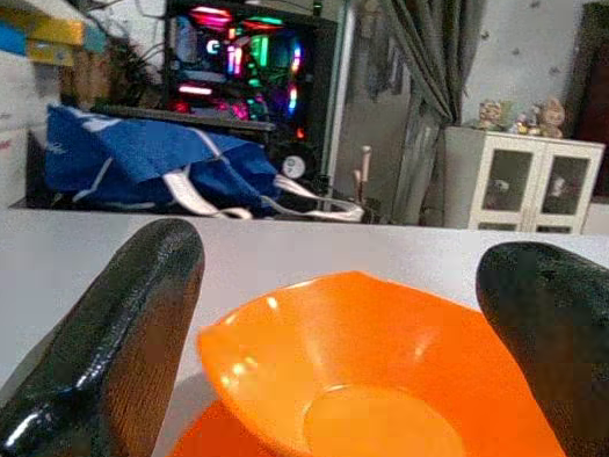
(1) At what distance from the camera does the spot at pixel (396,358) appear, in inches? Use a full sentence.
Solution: In camera coordinates, the spot at pixel (396,358) has a depth of 11.8in.
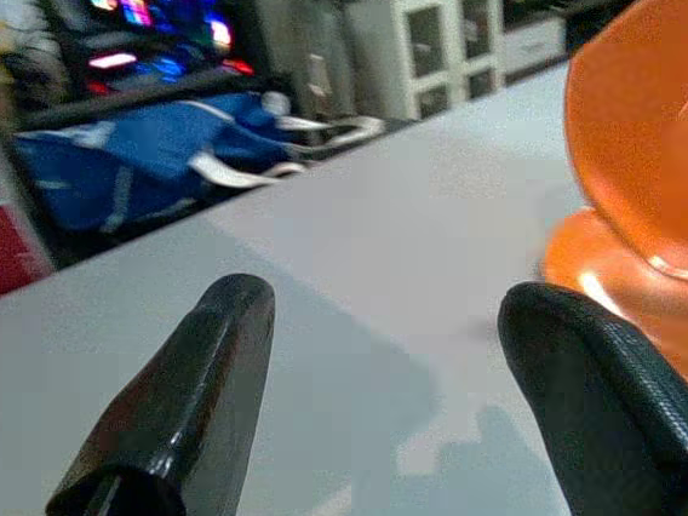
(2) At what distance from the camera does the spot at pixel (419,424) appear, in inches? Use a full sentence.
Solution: In camera coordinates, the spot at pixel (419,424) has a depth of 10.2in.
